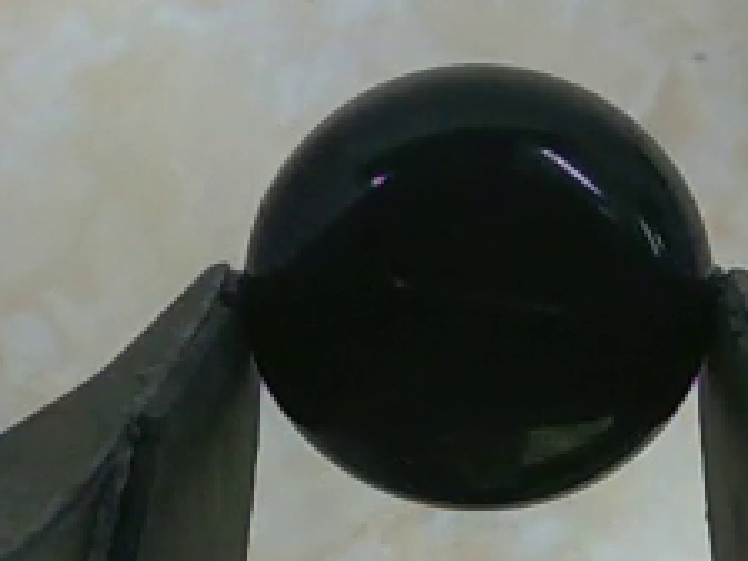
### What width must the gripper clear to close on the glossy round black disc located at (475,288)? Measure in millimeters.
46

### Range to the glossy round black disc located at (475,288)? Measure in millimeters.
128

